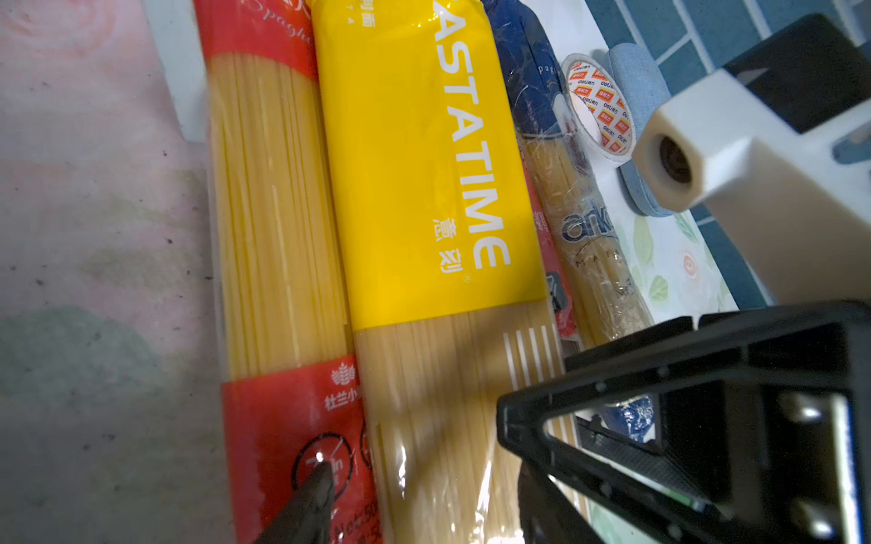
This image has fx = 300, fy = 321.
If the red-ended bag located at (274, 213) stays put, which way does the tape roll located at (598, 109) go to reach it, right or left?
left
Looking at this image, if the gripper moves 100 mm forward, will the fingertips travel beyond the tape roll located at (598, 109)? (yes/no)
no
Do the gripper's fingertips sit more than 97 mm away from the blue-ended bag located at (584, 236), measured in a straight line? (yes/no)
yes
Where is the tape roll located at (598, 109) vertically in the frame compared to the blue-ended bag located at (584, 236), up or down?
up
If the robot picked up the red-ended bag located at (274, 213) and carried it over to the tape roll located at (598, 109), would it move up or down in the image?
up
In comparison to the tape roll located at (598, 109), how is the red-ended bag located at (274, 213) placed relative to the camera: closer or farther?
closer
